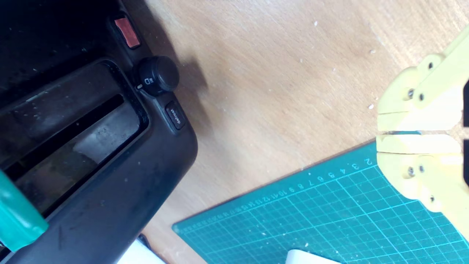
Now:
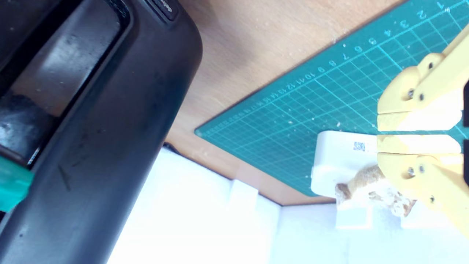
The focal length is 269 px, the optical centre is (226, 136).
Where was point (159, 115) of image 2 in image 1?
[149, 201]
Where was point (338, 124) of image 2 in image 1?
[306, 244]
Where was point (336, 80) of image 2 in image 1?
[304, 201]
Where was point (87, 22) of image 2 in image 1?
[117, 121]
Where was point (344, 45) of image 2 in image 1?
[309, 173]
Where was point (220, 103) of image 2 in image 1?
[203, 202]
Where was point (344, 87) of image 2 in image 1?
[311, 208]
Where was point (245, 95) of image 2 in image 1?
[226, 199]
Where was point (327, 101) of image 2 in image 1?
[296, 219]
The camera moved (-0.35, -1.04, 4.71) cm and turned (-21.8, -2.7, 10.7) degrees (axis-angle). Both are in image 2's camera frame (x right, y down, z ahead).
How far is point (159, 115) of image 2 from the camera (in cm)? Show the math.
Same point in image 1: (149, 201)
Lens distortion: small
Corrected for the turn = (149, 201) rotated by (21.8, 2.7, -10.7) degrees = (168, 109)
Shift in x = 168 - 159 = 9 px, too small to triangulate
Estimated depth: about 21.6 cm
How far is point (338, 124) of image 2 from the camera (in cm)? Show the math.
Same point in image 1: (306, 244)
Lens distortion: small
Corrected for the turn = (306, 244) rotated by (21.8, 2.7, -10.7) degrees = (323, 121)
Shift in x = 323 - 338 = -15 px
Pixels from centre = 323 - 226 = 97 px
Depth = (focal length * move right - pixels from centre * move ahead) / shift = (269 * (-0.35) - 97 * 4.71) / (-15) = (-94.15 - 456.87) / (-15) = -551.02 / (-15) = 36.7 cm
